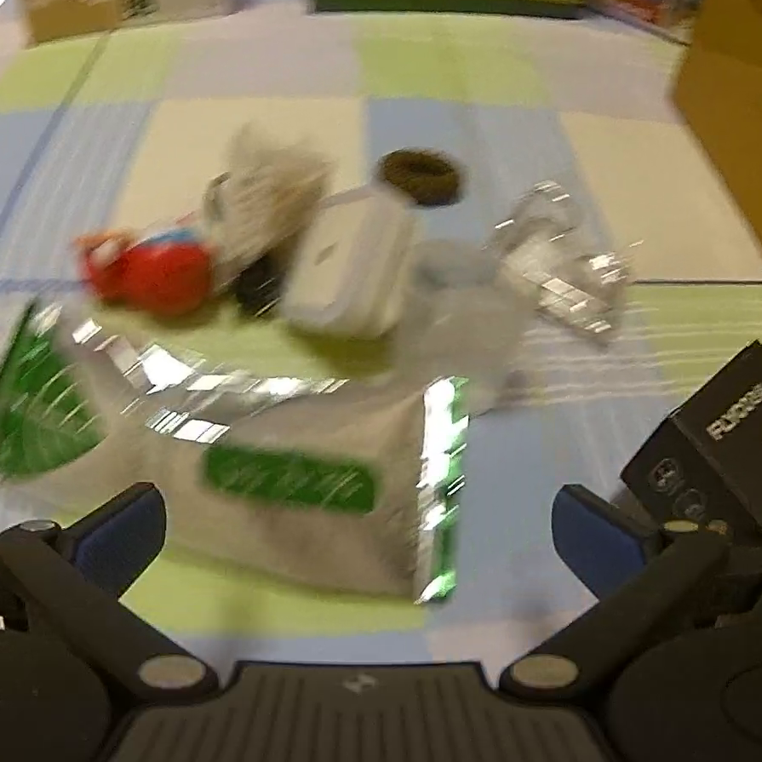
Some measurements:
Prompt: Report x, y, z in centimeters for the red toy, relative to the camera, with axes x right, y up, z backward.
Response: (-8.8, 2.6, -27.3)

